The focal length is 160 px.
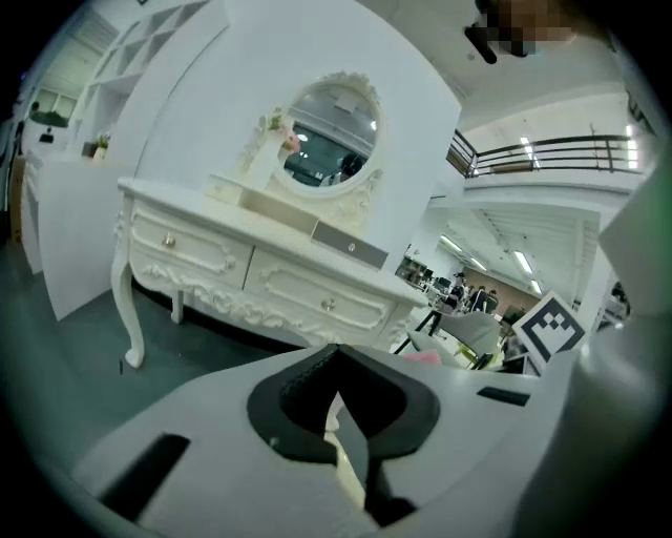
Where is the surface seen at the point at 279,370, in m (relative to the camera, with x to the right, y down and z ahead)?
(-0.029, 0.054, 0.068)

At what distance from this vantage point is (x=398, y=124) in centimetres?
61.0

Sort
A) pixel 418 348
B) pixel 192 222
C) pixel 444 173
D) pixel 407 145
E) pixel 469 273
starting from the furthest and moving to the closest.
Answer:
1. pixel 469 273
2. pixel 444 173
3. pixel 418 348
4. pixel 407 145
5. pixel 192 222

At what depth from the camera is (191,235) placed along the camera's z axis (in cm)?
27.6

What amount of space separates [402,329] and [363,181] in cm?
62.3

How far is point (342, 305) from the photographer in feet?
1.204

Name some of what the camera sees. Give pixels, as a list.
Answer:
- oval framed mirror [331, 131]

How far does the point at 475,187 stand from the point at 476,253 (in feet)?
10.209

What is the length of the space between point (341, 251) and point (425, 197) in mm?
659

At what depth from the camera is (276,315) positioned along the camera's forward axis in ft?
1.203

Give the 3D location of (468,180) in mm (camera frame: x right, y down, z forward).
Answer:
(2472, -1578, 2220)

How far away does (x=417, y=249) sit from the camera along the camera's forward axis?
147.12 inches

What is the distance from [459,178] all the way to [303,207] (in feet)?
10.641

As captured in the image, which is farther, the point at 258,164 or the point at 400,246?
the point at 400,246

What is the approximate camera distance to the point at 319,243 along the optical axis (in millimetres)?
448

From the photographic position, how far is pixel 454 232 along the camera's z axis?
13.469 feet

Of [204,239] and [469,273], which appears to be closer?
[204,239]

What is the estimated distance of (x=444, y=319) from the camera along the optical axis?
39.72 inches
